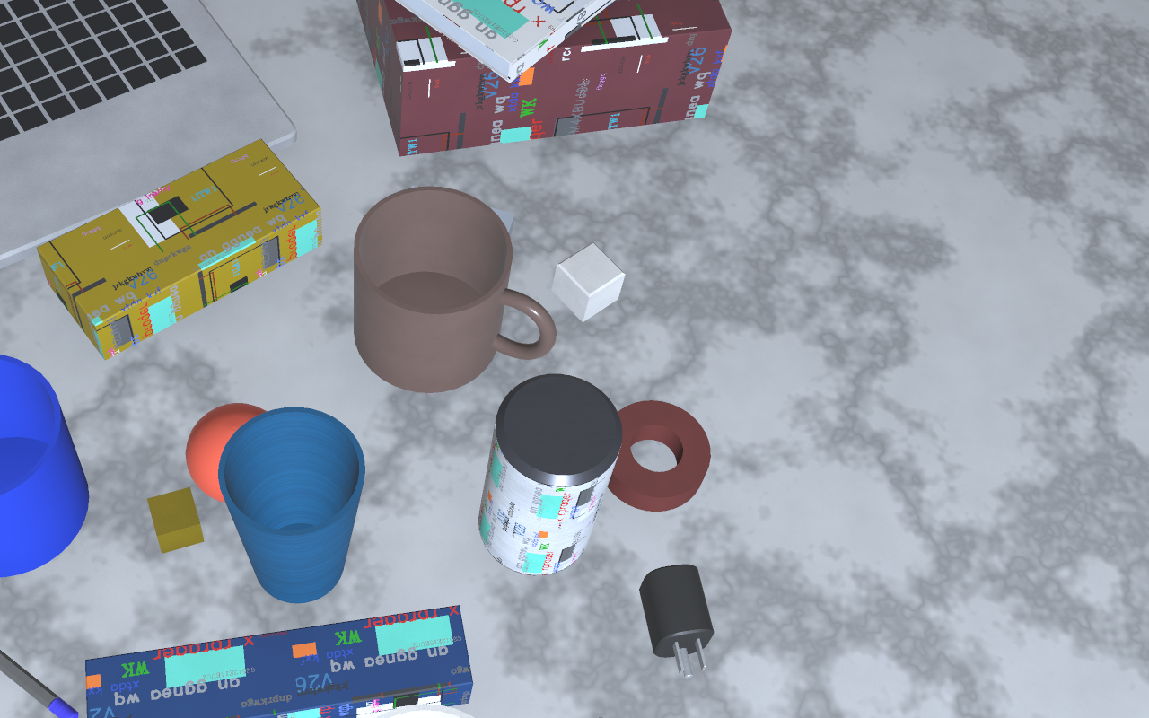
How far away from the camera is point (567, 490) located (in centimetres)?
70.0

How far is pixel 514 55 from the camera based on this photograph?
0.86 m

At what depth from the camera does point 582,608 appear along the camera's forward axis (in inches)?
31.04

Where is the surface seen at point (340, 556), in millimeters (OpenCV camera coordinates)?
(-124, 104, 734)

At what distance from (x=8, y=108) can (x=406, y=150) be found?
25.9cm

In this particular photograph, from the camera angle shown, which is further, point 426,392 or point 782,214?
point 782,214

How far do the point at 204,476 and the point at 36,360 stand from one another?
0.15 metres

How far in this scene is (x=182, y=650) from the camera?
71.0 centimetres

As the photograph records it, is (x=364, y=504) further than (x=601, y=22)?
No

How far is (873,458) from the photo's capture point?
0.87 metres

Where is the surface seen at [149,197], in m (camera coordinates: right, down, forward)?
(-0.261, -0.099, 0.850)

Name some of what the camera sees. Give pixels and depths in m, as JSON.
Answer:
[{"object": "box", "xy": [181, 247], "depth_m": 0.834}]

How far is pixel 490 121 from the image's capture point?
0.94m

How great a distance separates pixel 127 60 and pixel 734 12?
448 mm

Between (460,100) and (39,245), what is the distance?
0.920ft

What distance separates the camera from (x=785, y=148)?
996 mm

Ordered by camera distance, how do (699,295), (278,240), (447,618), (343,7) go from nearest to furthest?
(447,618) < (278,240) < (699,295) < (343,7)

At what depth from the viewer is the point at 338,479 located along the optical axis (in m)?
0.74
